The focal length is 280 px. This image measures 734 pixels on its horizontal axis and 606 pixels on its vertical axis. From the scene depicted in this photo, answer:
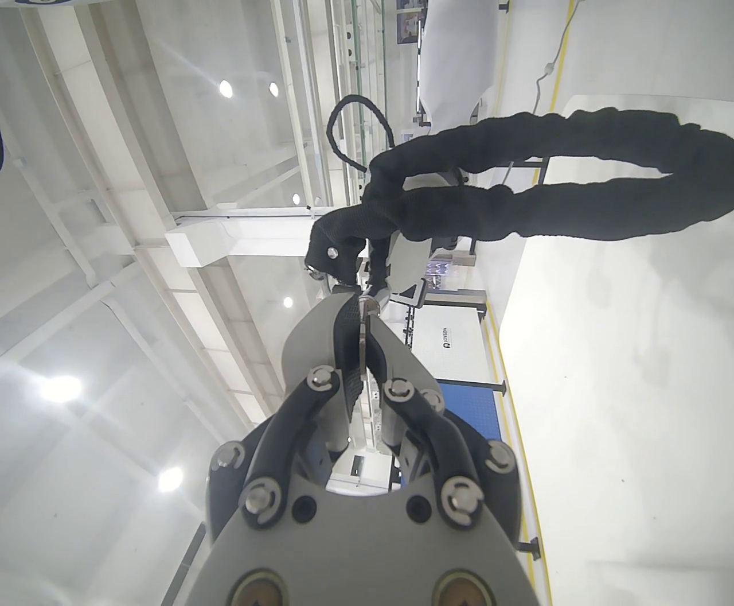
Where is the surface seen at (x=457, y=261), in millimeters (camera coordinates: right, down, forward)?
(1643, -950, 4755)

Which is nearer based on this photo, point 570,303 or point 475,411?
point 570,303

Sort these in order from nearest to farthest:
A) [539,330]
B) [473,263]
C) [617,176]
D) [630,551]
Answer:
1. [630,551]
2. [617,176]
3. [539,330]
4. [473,263]

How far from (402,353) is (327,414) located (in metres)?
0.035

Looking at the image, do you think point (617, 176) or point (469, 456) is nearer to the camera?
point (469, 456)

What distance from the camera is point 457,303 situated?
4.010 meters

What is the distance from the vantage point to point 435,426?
7.7 centimetres

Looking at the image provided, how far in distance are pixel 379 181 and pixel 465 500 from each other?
6.39 inches

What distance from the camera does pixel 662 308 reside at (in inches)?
9.73

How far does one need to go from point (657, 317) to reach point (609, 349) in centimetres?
8.4

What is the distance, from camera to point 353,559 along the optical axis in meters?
0.051

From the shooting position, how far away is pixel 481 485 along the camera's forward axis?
66 mm

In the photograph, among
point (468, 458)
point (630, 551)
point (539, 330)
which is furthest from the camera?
point (539, 330)

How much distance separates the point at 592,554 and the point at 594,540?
16mm

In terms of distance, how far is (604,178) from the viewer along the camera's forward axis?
353 mm

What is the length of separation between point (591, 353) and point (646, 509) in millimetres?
194

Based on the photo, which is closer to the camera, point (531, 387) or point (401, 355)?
point (401, 355)

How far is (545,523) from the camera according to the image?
429 mm

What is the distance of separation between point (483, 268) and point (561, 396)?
4227 millimetres

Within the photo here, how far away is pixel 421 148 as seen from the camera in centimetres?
15.9

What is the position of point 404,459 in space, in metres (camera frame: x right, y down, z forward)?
(0.013, 0.046, 0.088)

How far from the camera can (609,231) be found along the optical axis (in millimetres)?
97

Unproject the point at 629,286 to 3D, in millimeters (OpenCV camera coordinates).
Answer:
(306, -36, 297)
